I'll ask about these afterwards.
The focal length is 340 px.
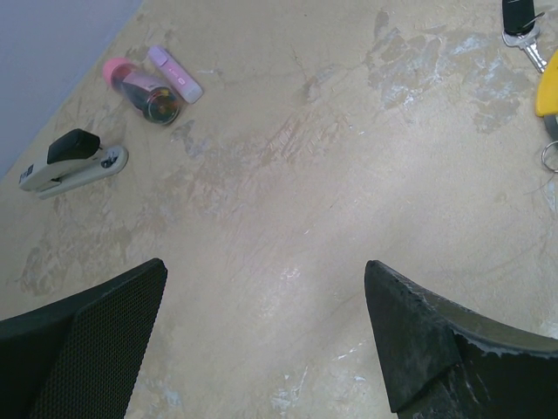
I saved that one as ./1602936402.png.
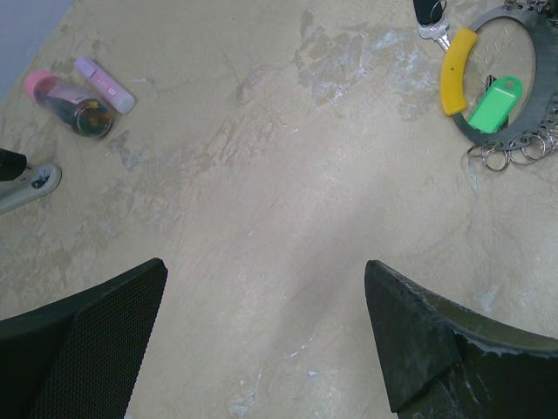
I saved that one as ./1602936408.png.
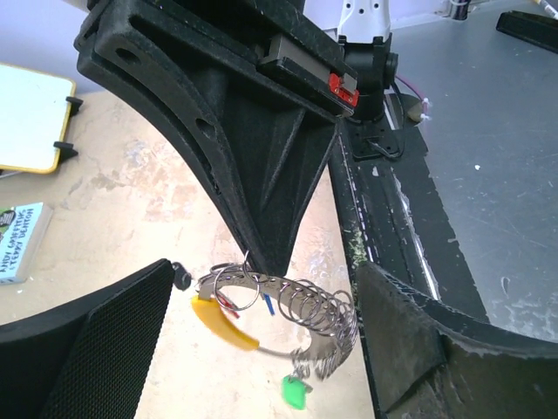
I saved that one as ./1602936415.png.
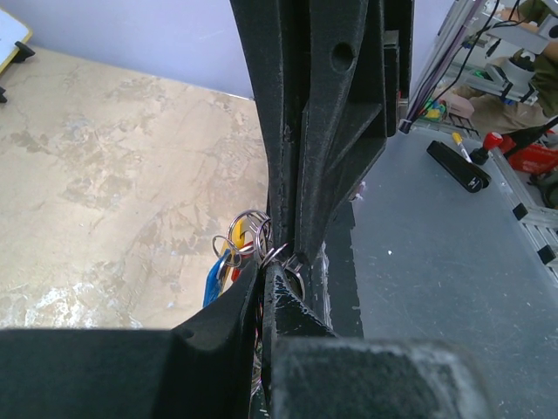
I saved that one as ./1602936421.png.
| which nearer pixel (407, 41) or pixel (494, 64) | pixel (407, 41) |
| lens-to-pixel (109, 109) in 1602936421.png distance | 63.1 cm |
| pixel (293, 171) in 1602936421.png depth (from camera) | 13.7 cm |
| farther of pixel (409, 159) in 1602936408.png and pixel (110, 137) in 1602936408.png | pixel (110, 137) in 1602936408.png |
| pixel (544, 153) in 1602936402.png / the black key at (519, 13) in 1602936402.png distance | 13.0 cm |
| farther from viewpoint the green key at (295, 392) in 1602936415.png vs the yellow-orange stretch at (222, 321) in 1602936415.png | the green key |
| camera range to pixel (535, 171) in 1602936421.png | 258.2 cm |
